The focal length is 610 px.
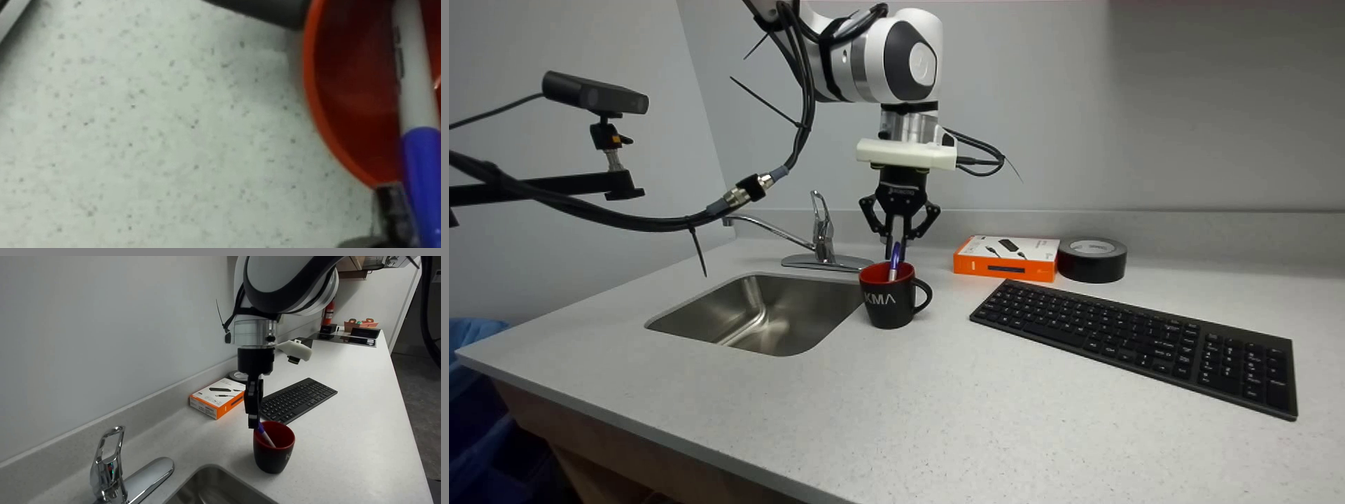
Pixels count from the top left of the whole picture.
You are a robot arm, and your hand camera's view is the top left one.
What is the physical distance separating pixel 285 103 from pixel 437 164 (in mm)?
94

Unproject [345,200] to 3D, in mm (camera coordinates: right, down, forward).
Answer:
(54, 33, 258)

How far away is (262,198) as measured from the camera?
256mm

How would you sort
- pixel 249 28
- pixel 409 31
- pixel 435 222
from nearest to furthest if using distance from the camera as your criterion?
pixel 435 222 < pixel 409 31 < pixel 249 28

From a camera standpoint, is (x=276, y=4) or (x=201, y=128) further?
(x=201, y=128)

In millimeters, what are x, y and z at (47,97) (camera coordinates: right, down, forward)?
(-64, -10, 245)

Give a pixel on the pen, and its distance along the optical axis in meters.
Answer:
(417, 68), 0.183 meters

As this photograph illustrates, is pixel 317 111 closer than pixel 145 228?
Yes

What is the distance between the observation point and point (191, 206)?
25.6 centimetres

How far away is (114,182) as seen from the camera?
0.829ft

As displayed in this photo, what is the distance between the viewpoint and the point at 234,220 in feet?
0.84

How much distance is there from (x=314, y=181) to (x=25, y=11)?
128 millimetres

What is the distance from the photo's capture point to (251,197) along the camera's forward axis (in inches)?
10.07

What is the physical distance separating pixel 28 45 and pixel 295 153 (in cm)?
10.9

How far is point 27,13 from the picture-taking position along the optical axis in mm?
239

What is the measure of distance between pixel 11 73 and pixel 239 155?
90mm

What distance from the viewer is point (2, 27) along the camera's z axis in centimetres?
23.0

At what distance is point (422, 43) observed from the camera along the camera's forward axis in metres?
0.19
